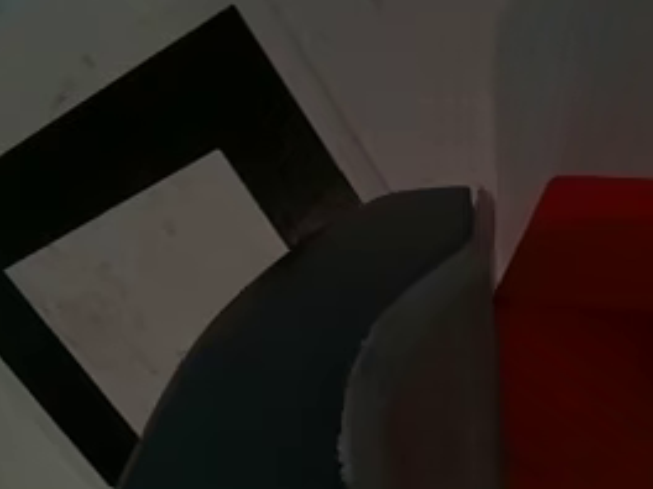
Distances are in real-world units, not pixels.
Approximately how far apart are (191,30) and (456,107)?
0.04 m

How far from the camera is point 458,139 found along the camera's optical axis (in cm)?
15.3

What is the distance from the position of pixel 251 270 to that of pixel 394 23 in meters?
0.06

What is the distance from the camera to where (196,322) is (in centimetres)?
19.3

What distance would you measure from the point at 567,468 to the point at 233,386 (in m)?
0.05

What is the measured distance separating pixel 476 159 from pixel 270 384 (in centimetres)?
7.8

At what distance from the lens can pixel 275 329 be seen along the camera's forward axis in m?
0.09

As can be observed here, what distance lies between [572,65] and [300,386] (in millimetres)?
78

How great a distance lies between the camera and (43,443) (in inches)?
9.00

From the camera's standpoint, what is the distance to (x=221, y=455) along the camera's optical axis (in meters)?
0.08

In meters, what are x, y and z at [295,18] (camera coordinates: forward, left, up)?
(0.156, 0.004, 0.035)

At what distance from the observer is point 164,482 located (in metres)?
0.08

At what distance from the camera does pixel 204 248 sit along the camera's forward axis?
184 millimetres

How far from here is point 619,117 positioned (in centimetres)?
14.1

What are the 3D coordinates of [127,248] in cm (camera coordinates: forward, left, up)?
(19.1, 3.7, -0.1)

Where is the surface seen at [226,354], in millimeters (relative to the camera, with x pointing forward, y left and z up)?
(91, 9, -10)

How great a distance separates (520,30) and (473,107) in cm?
1.4

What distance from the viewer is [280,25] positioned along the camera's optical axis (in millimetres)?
157
